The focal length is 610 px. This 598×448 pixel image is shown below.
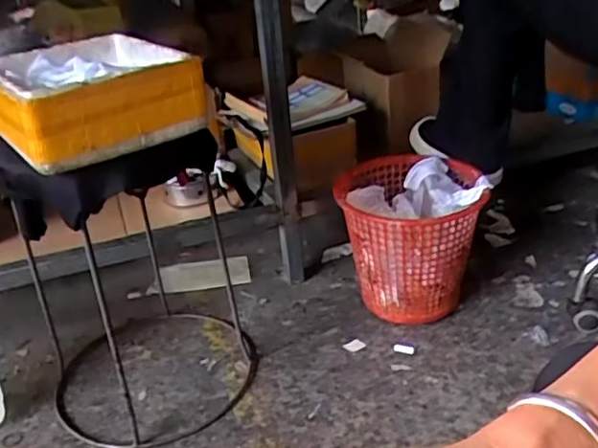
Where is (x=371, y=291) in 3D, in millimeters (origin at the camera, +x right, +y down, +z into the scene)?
(137, 128, 1152)

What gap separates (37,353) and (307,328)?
51.1 centimetres

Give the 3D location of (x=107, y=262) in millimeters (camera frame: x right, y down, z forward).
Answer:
(-351, 71, 1120)

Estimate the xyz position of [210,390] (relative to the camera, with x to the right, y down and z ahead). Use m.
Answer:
(-0.151, 0.283, 1.039)

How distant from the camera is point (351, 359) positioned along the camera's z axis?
108.3cm

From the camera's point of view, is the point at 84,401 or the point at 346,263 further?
the point at 346,263

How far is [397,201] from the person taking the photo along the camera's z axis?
1.125 metres

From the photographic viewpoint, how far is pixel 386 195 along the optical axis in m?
1.155

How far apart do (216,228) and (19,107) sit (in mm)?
547

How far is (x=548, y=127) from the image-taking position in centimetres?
152.6

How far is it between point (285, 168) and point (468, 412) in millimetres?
558

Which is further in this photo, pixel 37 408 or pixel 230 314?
pixel 230 314

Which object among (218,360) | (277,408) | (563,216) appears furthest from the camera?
(563,216)

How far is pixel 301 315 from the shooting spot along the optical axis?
3.970 ft

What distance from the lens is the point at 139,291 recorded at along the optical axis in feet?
4.249

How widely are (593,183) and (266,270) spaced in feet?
2.691

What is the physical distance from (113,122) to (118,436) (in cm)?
53.6

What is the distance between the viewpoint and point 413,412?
960mm

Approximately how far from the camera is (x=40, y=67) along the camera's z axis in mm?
786

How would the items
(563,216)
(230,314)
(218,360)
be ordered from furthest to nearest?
(563,216)
(230,314)
(218,360)

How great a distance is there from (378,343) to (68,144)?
2.172 ft

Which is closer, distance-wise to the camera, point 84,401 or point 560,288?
point 84,401

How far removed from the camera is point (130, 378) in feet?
3.480
